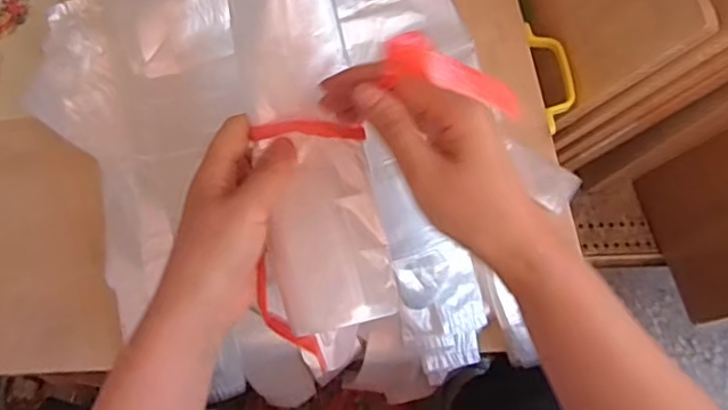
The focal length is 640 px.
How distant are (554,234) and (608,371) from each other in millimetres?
73

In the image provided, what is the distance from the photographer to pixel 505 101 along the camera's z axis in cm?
29.8

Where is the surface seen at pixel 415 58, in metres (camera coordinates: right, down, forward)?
(0.021, -0.062, 0.267)

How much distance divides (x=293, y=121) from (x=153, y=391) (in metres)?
0.176

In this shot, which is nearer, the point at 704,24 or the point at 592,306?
the point at 592,306

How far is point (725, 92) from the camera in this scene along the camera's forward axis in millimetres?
630

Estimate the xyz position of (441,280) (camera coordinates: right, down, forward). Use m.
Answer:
(0.055, 0.054, 0.485)

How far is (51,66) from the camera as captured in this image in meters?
0.514

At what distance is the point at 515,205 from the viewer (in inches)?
13.46

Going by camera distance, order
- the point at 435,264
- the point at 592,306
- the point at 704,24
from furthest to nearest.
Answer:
the point at 704,24
the point at 435,264
the point at 592,306

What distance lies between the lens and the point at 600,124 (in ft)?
2.153

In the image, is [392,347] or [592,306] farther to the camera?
[392,347]

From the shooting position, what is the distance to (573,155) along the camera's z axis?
2.298 ft

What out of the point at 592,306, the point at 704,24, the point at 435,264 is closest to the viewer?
the point at 592,306

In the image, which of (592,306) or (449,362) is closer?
(592,306)

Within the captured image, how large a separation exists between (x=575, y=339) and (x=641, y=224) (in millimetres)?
506

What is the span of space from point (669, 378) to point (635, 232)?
48.8cm

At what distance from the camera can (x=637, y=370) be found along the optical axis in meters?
0.346

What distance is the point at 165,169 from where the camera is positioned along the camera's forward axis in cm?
48.8

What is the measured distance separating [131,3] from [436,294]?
336mm

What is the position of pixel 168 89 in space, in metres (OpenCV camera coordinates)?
(-0.159, -0.094, 0.498)

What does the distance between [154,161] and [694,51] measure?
45.7 cm

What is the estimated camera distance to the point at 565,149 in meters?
0.700
